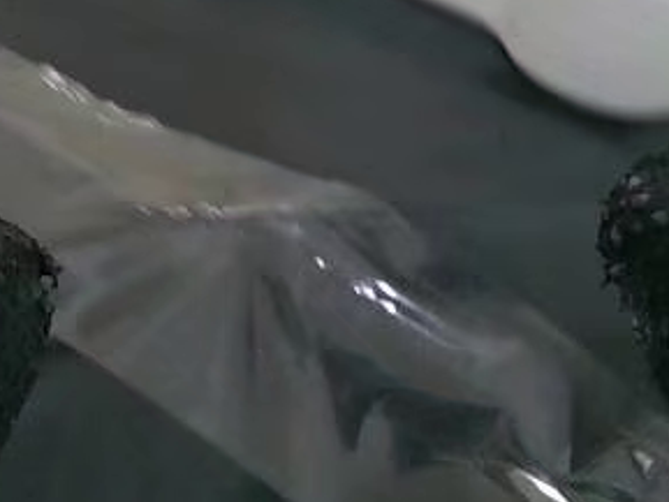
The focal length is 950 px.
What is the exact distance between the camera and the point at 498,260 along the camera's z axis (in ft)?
0.697

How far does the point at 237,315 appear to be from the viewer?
0.586 ft

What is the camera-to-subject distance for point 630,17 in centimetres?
23.3

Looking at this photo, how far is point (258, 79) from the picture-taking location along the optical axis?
0.791 feet

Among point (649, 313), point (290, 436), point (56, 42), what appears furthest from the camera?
point (56, 42)

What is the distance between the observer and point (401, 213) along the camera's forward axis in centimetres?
21.5

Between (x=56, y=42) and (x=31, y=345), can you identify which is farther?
(x=56, y=42)

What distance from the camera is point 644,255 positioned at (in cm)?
9.6

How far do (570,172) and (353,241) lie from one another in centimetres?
7.5

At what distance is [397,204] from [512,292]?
0.033m

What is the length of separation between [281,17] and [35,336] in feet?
0.605

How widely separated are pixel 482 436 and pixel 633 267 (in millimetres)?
79

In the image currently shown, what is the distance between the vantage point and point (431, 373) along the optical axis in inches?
7.10

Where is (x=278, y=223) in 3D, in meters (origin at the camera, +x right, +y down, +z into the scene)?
(-0.012, -0.006, 0.199)

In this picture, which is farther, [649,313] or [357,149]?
[357,149]

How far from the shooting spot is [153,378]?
6.46 inches

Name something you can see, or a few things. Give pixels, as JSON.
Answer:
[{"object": "clear plastic bag", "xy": [285, 325]}]

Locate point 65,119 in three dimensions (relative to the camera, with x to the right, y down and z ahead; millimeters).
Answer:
(-61, -30, 209)
